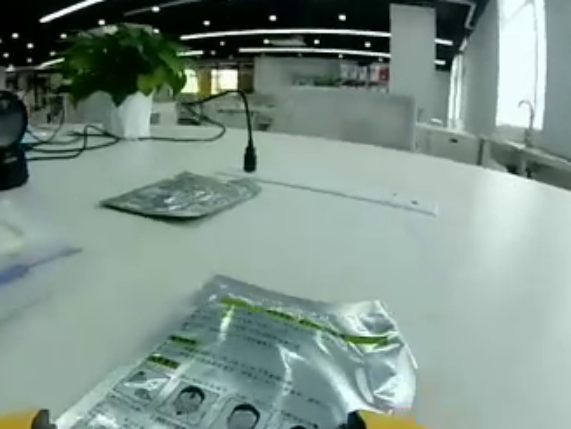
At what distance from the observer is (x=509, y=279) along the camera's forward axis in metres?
0.257

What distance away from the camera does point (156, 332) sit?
0.533 feet

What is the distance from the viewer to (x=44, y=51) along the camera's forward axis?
444.3 cm

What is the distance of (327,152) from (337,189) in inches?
12.57

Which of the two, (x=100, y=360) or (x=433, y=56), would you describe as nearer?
(x=100, y=360)

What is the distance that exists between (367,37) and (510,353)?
621.7 centimetres

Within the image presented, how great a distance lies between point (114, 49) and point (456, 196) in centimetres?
79.1

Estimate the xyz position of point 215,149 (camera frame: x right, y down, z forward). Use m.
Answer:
(-0.134, -0.129, 0.710)

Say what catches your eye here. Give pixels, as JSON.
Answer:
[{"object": "table", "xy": [542, 316]}]

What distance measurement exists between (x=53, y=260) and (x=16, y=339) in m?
0.082

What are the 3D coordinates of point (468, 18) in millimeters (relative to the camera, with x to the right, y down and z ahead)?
(2859, -2897, 4472)

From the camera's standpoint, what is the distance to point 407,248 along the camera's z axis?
0.298 meters

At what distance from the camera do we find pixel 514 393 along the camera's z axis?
139 mm

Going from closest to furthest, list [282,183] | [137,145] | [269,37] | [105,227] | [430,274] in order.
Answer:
[430,274]
[105,227]
[282,183]
[137,145]
[269,37]

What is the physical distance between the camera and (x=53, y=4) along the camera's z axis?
157.87 inches

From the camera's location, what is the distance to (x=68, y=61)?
73.1 cm

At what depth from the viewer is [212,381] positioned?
0.122m

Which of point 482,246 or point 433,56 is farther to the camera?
point 433,56
